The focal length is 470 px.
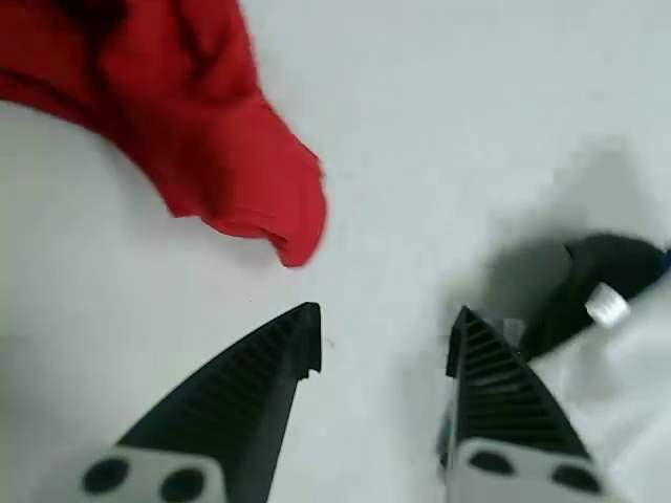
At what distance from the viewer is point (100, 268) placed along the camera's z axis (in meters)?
0.213

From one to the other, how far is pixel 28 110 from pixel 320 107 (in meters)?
0.131

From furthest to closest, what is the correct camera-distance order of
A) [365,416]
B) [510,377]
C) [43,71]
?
[365,416]
[43,71]
[510,377]

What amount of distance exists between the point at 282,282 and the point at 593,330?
0.483 feet

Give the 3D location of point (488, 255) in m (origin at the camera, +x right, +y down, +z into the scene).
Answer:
(0.081, 0.002, 0.268)

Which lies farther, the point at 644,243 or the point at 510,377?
the point at 644,243

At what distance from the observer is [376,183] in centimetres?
25.0

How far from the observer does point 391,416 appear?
9.90 inches

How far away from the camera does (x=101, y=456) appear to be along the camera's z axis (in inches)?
3.02

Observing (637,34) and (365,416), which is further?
(637,34)

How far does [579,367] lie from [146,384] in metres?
0.195

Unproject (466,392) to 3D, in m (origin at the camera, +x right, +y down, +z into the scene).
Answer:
(0.025, 0.029, 0.096)

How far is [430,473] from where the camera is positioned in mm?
258

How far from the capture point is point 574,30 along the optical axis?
11.24 inches

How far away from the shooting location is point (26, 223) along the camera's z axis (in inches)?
8.09

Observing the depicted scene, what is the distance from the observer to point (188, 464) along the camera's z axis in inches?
2.97

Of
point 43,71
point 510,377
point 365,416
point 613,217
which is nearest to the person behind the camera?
point 510,377

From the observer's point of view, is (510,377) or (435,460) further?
(435,460)

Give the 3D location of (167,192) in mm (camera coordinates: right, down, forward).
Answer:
(-83, -28, 220)

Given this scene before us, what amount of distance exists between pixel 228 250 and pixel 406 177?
101 millimetres

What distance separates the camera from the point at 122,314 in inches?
8.50

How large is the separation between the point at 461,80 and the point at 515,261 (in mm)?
107

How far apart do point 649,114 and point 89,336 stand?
34.5 cm
